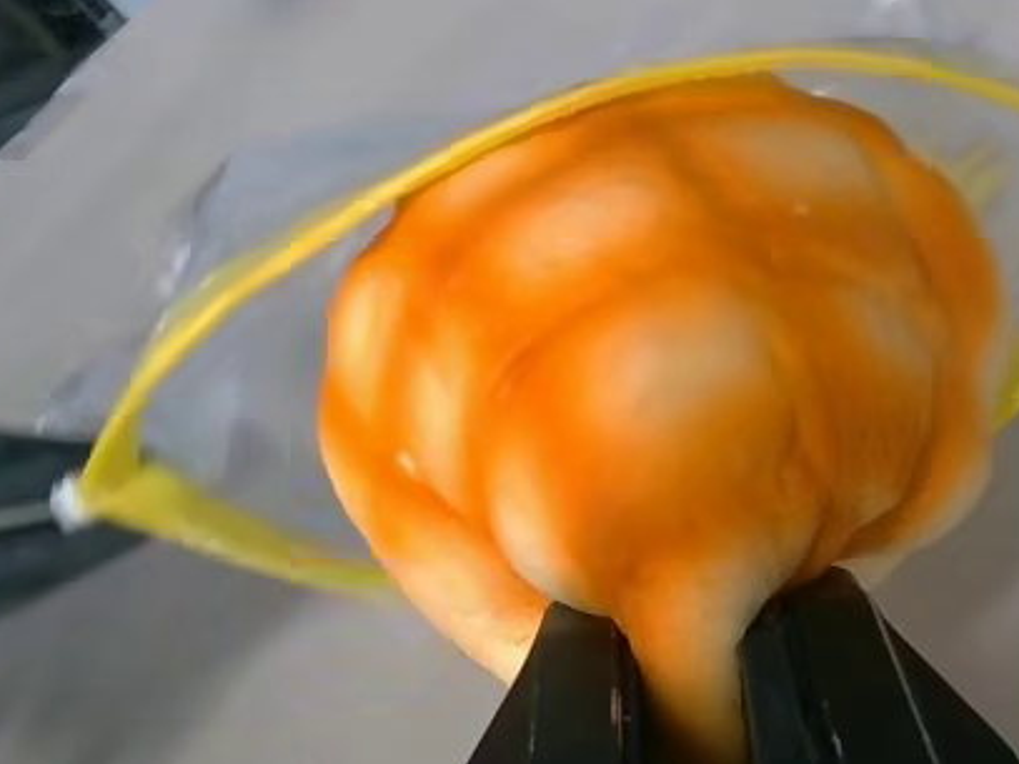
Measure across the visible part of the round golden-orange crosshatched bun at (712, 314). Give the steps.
Real size ≈ 6.2 cm
Endpoints: (467, 649), (863, 110)
Apparent size = √((863 - 467)² + (649 - 110)²) = 669 px
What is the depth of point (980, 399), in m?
0.088
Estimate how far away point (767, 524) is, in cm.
7.3
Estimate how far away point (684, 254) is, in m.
0.077
